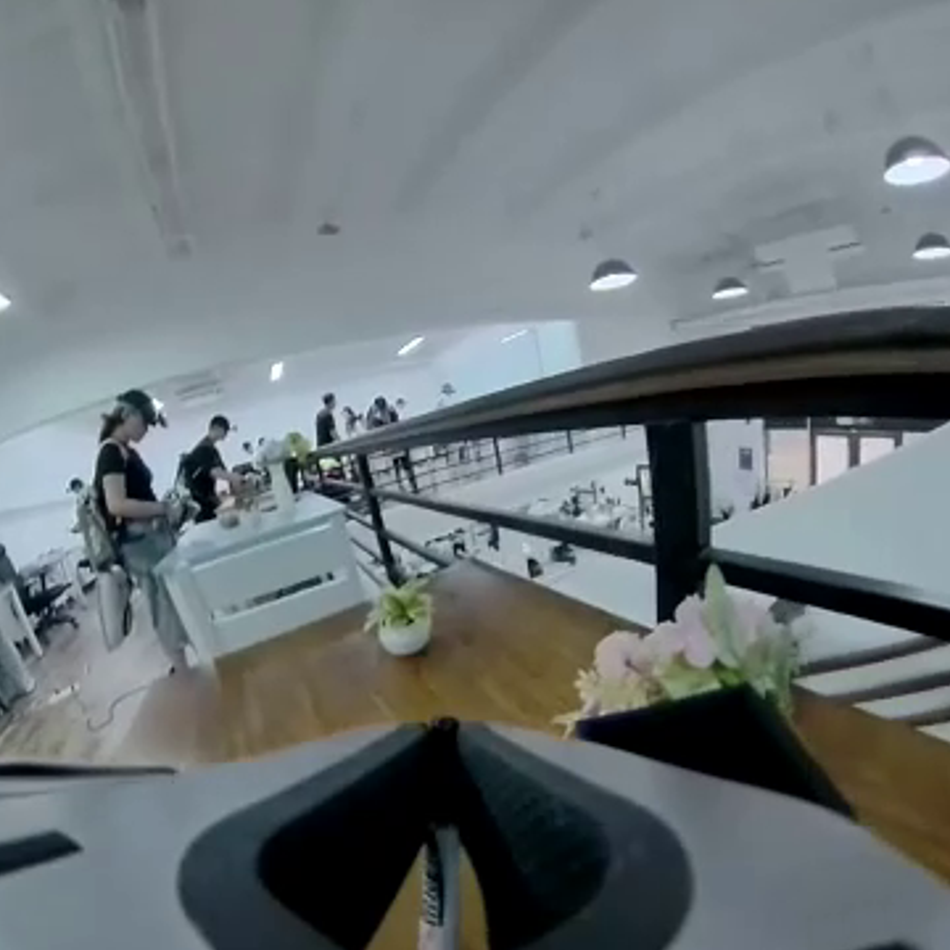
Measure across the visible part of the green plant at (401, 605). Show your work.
Real size ≈ 7.9 cm
Opposite edges: (367, 617), (430, 596)
Size in the image = sqrt((430 - 367)^2 + (617 - 596)^2) = 66 px
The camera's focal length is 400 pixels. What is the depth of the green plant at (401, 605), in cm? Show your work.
Distance = focal length * real size / size in the image = 400 * 7.9 / 66 = 47.9 cm
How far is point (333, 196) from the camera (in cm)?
304.9
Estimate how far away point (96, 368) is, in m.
3.049
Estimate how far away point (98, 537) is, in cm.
147.7
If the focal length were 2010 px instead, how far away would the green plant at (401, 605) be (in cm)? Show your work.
Distance = focal length * real size / size in the image = 2010 * 7.9 / 66 = 240.6 cm
